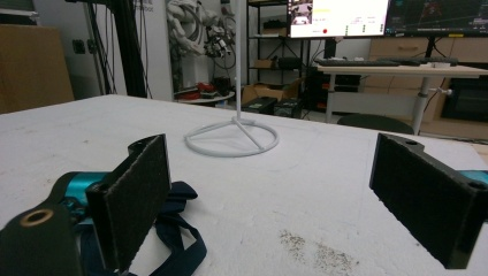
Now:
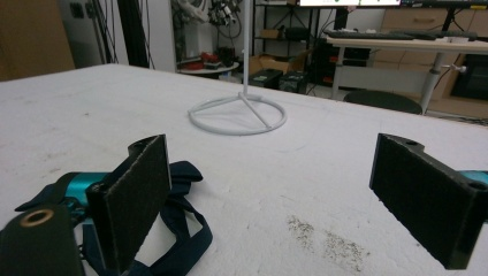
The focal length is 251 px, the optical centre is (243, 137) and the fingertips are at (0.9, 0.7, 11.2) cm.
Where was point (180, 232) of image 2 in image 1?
[175, 247]
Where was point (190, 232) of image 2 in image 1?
[185, 246]
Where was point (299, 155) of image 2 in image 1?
[291, 174]
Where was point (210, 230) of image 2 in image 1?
[204, 244]
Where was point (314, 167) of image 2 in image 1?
[306, 184]
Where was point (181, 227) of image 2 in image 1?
[176, 243]
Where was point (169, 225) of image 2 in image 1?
[165, 241]
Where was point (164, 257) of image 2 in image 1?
[158, 269]
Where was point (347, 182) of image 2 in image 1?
[337, 197]
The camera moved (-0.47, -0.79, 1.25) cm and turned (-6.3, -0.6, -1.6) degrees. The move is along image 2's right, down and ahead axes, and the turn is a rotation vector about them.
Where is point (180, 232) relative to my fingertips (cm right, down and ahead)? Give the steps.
In image 1: (175, 247)
Lens distortion: small
Corrected for the turn = (175, 247) rotated by (6.3, 0.6, 1.6) degrees = (178, 213)
Shift in y = 213 - 232 = -19 px
Pixels from centre = 213 - 137 = 76 px
Depth = (focal length * move down - pixels from centre * move ahead) / shift = (251 * (-0.79) - 76 * 1.25) / (-19) = (-198.29 - 95) / (-19) = -293.29 / (-19) = 15.4 cm
Right of the camera = (x - centre x) * depth / focal length = (180 - 243) * 15.4 / 251 = -3.9 cm
Down from the camera = (y - centre y) * depth / focal length = (232 - 137) * 15.4 / 251 = 5.8 cm
From the fingertips = (right, down, depth) - fingertips = (-3.9, 5.8, 15.4) - (0.9, 0.7, 11.2) = (-4.8, 5.1, 4.2) cm
Between the fingers? no
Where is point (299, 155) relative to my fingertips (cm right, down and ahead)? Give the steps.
In image 1: (291, 174)
Lens distortion: small
Corrected for the turn = (291, 174) rotated by (6.3, 0.6, 1.6) degrees = (293, 148)
Shift in y = 148 - 155 = -7 px, too small to triangulate
Depth by eye ≈ 26.5 cm
Right of the camera = (x - centre x) * depth / focal length = (299 - 243) * 26.5 / 251 = 5.9 cm
Down from the camera = (y - centre y) * depth / focal length = (155 - 137) * 26.5 / 251 = 1.9 cm
From the fingertips = (right, down, depth) - fingertips = (5.9, 1.9, 26.5) - (0.9, 0.7, 11.2) = (5.0, 1.2, 15.3) cm
Between the fingers? no
